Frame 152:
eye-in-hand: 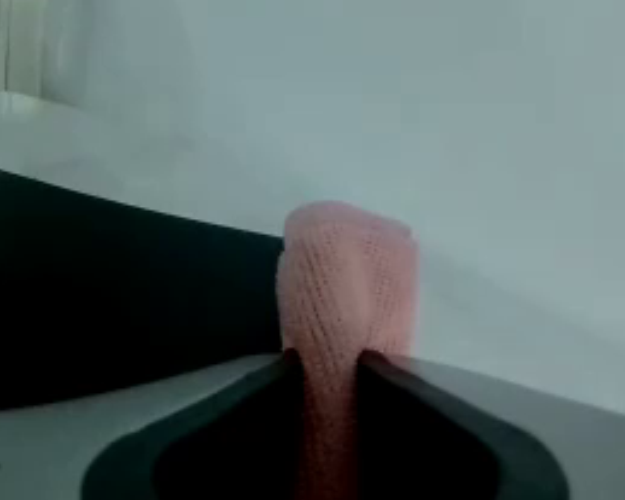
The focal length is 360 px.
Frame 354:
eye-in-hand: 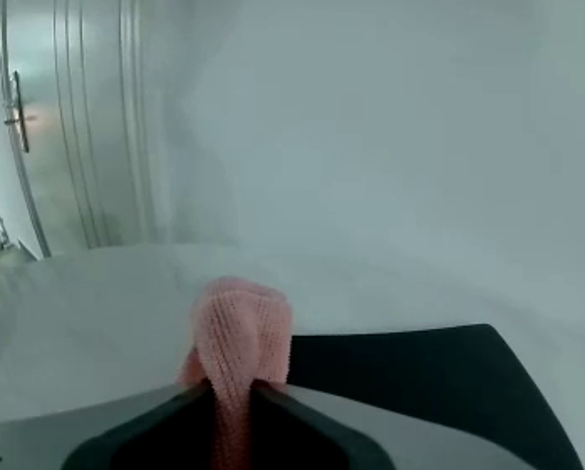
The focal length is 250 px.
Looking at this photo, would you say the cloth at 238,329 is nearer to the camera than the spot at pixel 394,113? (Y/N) Y
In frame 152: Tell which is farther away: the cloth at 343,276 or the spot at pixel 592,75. The spot at pixel 592,75, it's more distant.
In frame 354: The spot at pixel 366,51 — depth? It's 230 millimeters away.
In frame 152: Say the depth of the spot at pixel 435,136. I'd say 229 millimeters.
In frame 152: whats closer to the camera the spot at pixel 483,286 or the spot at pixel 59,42 The spot at pixel 483,286 is in front.
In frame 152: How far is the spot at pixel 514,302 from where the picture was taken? About 248 millimeters from the camera.
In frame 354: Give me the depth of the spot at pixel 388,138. 259 millimeters.
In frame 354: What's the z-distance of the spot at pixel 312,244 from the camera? That's 339 millimeters.
